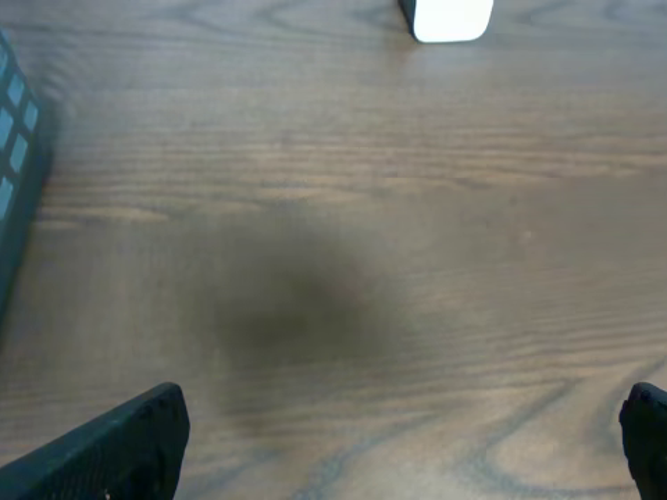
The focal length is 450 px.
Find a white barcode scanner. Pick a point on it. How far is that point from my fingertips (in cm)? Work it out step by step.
Where the fingertips would meet: at (396, 410), depth: about 9.5 cm
White barcode scanner: at (445, 21), depth: about 47.9 cm
Forward = object depth - fingertip depth = 47.9 - 9.5 = 38.4 cm
Right of the fingertips: about 4.8 cm
Down from the fingertips: about -27.8 cm
Distance = sqrt(forward^2 + right^2 + down^2) = sqrt(38.4^2 + 4.8^2 + (-27.8)^2) = 47.6 cm
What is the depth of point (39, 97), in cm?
38.6
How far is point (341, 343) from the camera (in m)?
0.325
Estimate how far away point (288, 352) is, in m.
0.317
